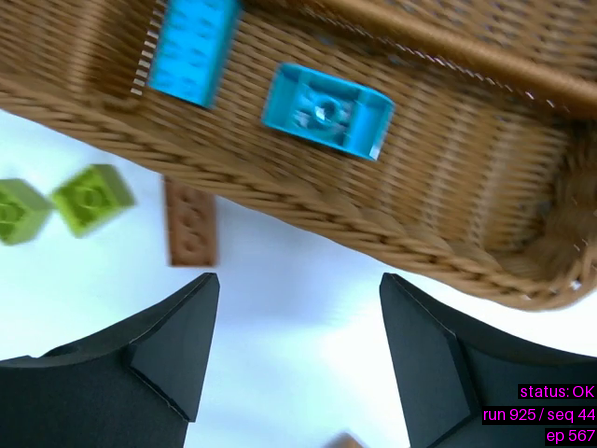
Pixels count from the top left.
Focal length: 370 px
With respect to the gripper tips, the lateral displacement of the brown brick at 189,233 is 7.1 centimetres to the left.
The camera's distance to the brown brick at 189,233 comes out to 23.8 centimetres.
